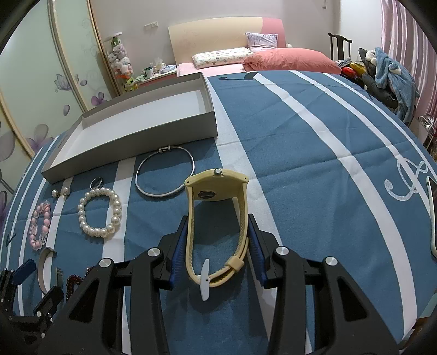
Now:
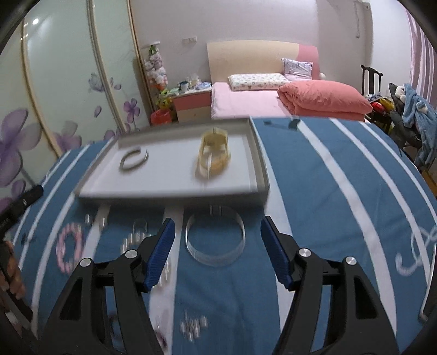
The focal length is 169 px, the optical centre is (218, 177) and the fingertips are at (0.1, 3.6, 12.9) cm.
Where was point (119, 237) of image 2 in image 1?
[78, 200]
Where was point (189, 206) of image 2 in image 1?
[141, 154]
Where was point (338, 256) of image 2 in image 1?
[310, 175]
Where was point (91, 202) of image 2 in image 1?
[58, 178]
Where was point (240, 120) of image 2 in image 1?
[192, 74]
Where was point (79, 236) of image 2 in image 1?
[48, 212]
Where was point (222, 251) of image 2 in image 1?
[171, 186]
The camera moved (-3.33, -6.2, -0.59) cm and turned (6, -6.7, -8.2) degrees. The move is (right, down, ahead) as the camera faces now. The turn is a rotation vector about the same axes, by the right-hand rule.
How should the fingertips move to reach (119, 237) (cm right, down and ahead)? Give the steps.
In image 1: (78, 200)
Lens distortion: too large to triangulate
Estimated depth: about 19.2 cm
Right of the camera: about -13.5 cm
Down from the camera: about 8.3 cm
Offset = (right, down, depth) - fingertips = (-13.5, 8.3, 19.2) - (0.1, 3.6, 12.9) = (-13.6, 4.7, 6.3) cm
Is that point where the fingertips would close? no
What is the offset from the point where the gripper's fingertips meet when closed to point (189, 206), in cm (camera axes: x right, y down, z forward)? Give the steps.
In image 1: (141, 154)
Lens distortion: too large to triangulate
Estimated depth: about 20.9 cm
Right of the camera = (x - centre x) * depth / focal length = (189 - 218) * 20.9 / 169 = -3.6 cm
Down from the camera = (y - centre y) * depth / focal length = (206 - 177) * 20.9 / 169 = 3.6 cm
Offset = (right, down, depth) - fingertips = (-3.6, 3.6, 20.9) - (0.1, 3.6, 12.9) = (-3.7, 0.0, 8.0) cm
Is that point where the fingertips would close? no
